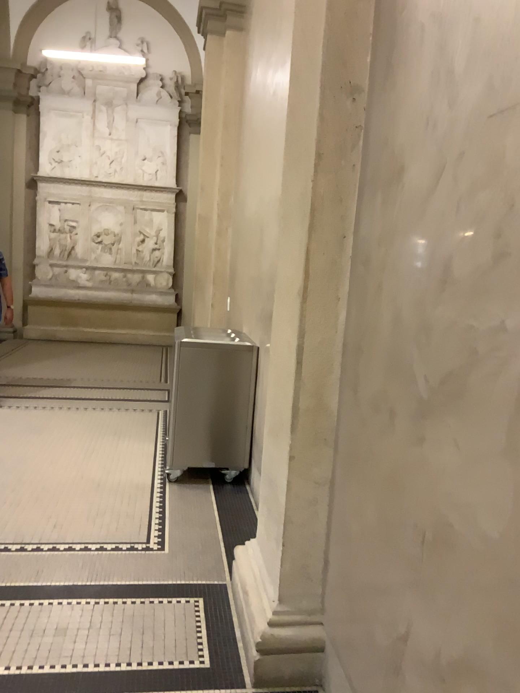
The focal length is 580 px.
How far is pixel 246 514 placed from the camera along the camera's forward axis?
3578mm

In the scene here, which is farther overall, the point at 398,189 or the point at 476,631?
the point at 398,189

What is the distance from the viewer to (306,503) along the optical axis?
7.11 ft

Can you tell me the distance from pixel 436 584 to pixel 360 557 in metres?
0.51

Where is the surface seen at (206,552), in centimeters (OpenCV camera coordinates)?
(-29, 111, 311)

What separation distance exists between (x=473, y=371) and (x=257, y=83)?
372 centimetres

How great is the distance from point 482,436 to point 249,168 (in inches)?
142

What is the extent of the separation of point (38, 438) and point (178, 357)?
5.50 ft

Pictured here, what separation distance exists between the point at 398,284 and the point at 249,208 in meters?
2.83

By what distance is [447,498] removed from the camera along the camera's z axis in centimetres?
130

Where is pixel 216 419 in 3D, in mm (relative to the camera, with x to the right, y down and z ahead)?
(-313, 529, 4102)

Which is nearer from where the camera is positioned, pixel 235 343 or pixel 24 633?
pixel 24 633

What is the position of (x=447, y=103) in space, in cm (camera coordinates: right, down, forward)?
(45, -58, 141)

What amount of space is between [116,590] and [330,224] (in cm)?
191

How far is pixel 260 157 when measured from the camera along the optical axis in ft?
13.3

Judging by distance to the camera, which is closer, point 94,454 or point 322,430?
point 322,430

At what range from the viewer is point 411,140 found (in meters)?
1.60

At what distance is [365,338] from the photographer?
1.90 meters

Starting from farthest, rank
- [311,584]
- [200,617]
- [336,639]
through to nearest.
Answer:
[200,617], [311,584], [336,639]

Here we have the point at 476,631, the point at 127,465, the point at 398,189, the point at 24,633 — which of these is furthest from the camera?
the point at 127,465

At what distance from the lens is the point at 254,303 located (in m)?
3.93

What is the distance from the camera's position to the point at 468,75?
4.29 ft

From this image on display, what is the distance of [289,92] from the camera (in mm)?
2299
